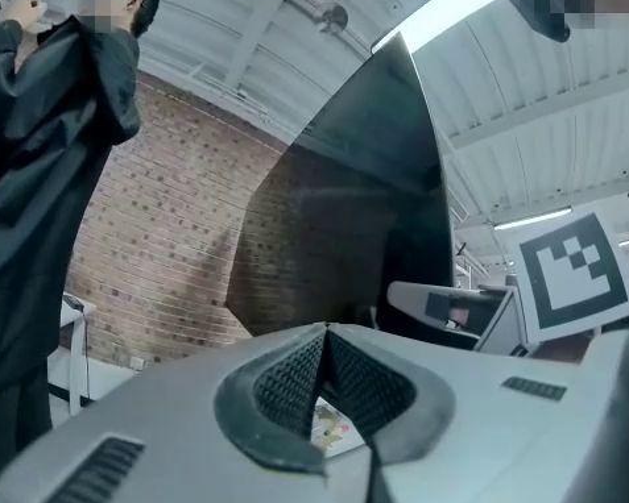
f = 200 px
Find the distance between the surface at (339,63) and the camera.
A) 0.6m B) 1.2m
B
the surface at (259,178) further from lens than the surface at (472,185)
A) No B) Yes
A
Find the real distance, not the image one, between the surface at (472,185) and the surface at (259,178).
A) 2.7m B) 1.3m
A
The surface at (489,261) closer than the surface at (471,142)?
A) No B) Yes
A
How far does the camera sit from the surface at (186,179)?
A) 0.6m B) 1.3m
B
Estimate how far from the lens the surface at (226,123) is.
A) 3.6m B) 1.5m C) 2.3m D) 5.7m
B
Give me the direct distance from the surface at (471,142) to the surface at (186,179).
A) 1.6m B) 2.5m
B
